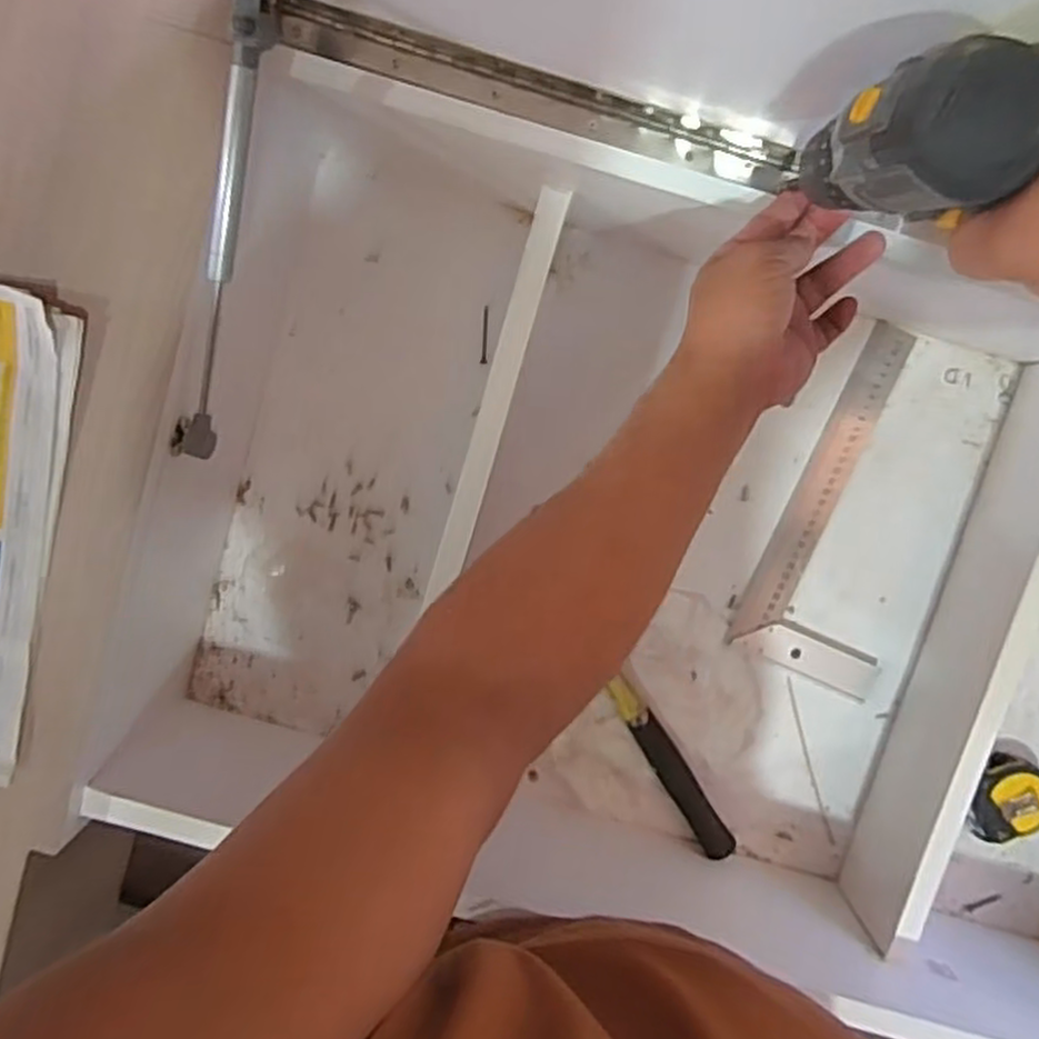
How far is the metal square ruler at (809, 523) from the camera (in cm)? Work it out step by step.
Opposite edges: (913, 338), (756, 653)
Real span ≈ 30.4 cm
Span in the image = sqrt((913 - 756)^2 + (653 - 338)^2) = 352 px
Focal length ≈ 790 px
Depth = focal length * real span / span in the image = 790 * 30.4 / 352 = 68.2 cm
